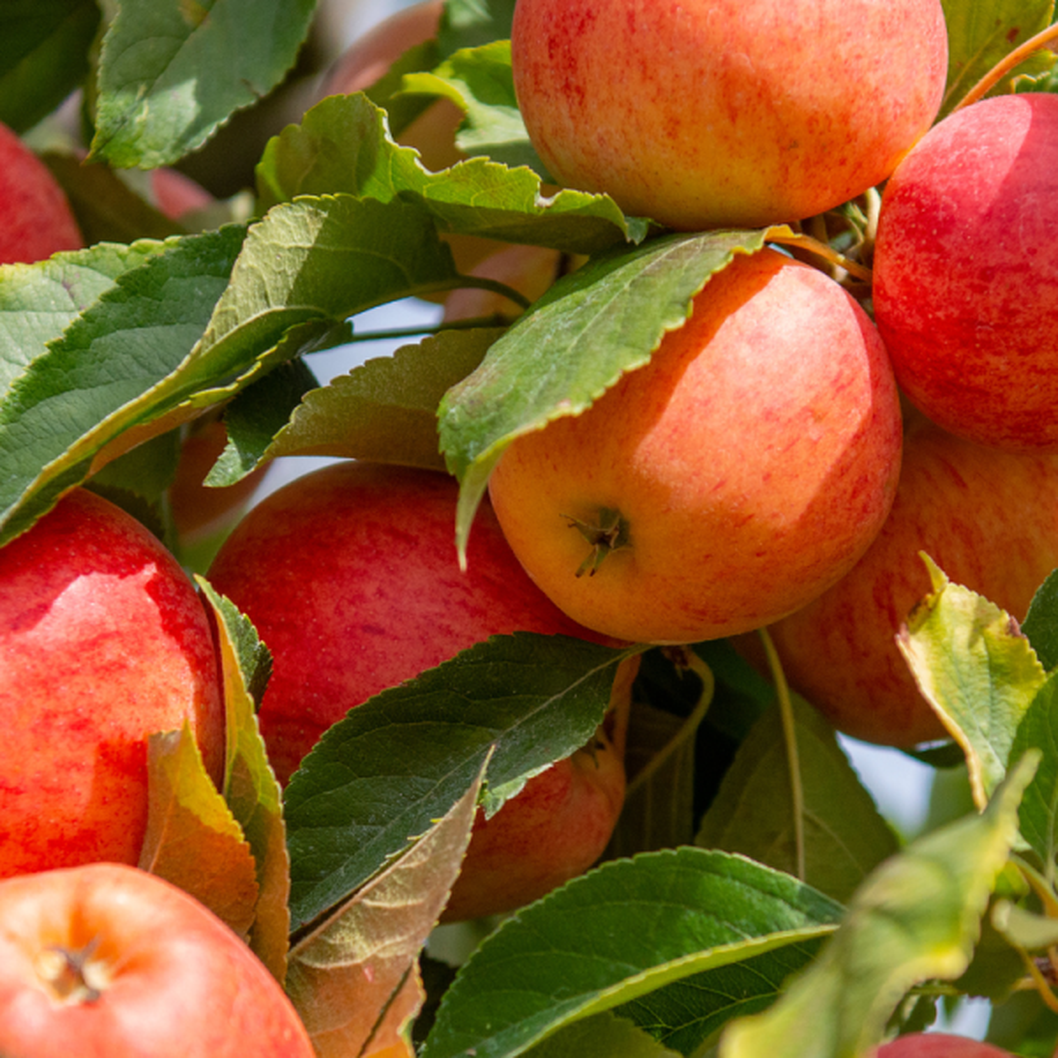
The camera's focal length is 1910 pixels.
Input: Tell which is farther away: the green leaf located at (253, 774) or the ripe red apple located at (397, 625).
Output: The ripe red apple
Input: Please compute the straight-line distance between the ripe red apple located at (397, 625) and the green leaf located at (253, 774).
Output: Approx. 2.1 inches
